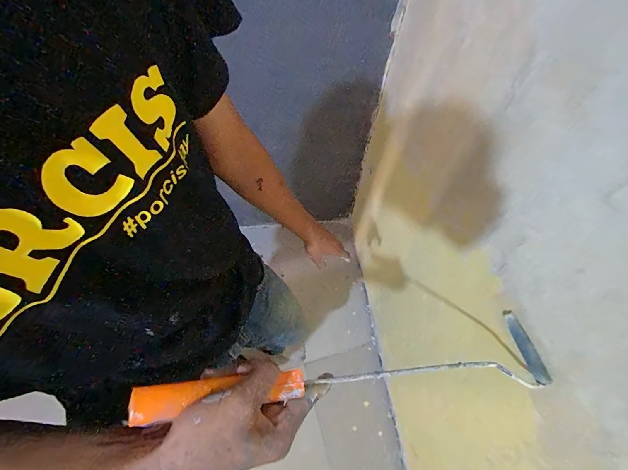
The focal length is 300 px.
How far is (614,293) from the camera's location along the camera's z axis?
37.9 centimetres

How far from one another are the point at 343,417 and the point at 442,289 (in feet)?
2.541

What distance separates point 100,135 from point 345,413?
1321 millimetres

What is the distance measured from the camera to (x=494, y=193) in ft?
1.795

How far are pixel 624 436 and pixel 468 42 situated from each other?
2.210 ft

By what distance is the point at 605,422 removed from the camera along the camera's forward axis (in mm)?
398

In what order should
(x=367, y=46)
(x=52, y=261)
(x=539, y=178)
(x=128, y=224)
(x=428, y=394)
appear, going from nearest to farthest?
(x=52, y=261), (x=128, y=224), (x=539, y=178), (x=367, y=46), (x=428, y=394)

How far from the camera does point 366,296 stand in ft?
4.820

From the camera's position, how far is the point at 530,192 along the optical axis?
1.551 feet

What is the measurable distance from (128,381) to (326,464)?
106.1cm

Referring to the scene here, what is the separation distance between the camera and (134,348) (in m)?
0.366

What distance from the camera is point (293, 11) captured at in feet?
3.220

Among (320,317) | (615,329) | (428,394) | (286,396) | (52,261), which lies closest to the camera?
(52,261)

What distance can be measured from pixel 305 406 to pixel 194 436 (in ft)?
0.313

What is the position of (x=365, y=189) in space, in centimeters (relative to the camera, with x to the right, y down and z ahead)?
(24.6, -21.8, 145.9)

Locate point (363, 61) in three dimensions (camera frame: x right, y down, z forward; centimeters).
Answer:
(16.5, -58.3, 101.7)

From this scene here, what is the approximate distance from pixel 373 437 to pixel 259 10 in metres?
1.592

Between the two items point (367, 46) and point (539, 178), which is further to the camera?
point (367, 46)

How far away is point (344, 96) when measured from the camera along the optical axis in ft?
3.698

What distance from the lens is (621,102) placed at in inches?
13.57

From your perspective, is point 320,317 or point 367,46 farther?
point 320,317

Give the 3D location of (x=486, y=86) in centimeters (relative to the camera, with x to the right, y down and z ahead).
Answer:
(32.8, -28.4, 57.8)

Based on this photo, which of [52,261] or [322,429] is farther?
[322,429]
